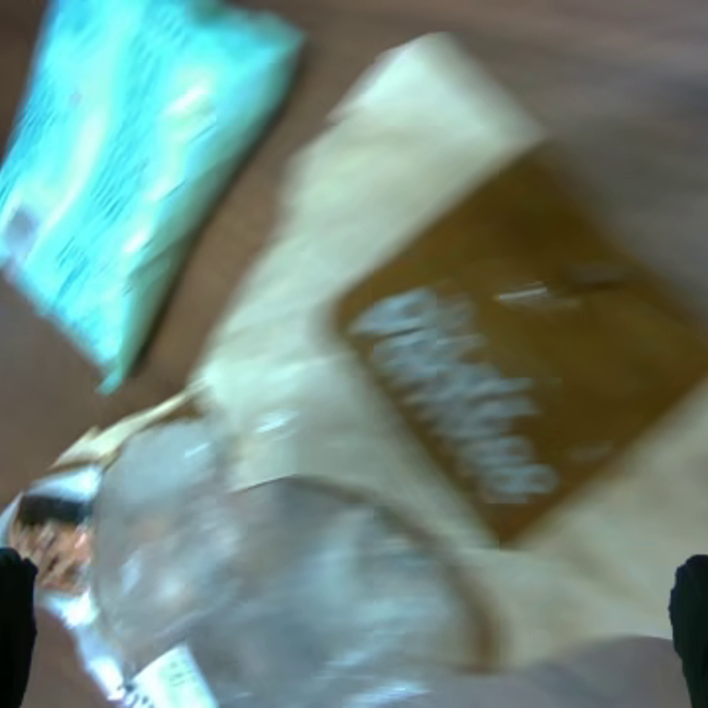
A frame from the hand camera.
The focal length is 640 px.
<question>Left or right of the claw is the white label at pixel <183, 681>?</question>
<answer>Left, that's it.</answer>
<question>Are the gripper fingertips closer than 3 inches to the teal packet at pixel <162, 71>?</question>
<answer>No</answer>
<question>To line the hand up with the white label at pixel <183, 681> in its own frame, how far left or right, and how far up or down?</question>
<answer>Move the gripper 2.2 inches left and 3.8 inches down.</answer>
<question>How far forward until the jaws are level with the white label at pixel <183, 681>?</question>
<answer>Close to 2.3 inches.</answer>
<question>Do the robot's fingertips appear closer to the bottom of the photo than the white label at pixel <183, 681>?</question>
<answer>No.</answer>
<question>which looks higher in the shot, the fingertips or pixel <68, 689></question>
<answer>In the shot, the fingertips appear higher than pixel <68, 689>.</answer>
